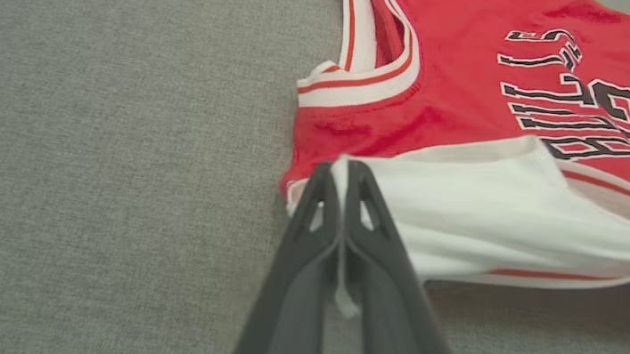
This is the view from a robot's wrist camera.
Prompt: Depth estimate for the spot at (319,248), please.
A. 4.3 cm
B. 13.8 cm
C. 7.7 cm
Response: C

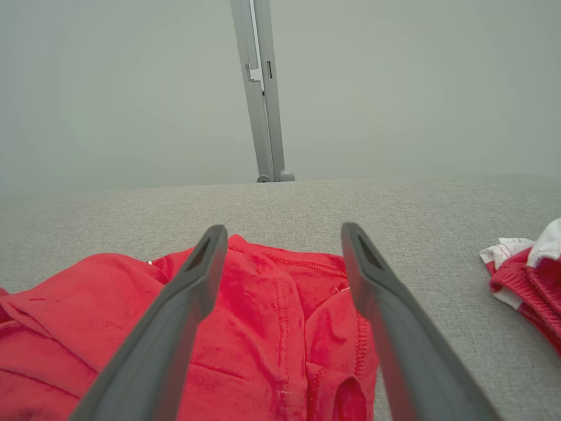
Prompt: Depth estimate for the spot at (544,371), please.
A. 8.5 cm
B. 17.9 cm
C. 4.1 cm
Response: B

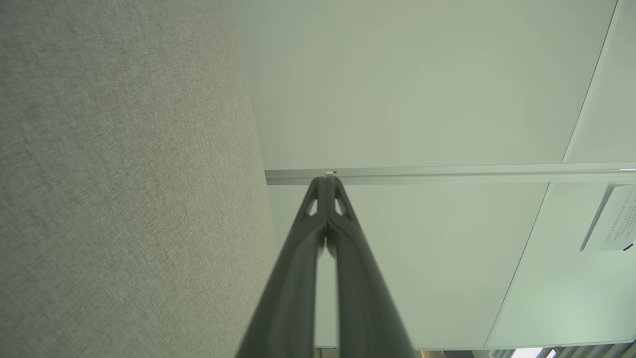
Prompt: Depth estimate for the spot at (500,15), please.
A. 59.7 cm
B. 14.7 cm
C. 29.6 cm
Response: A

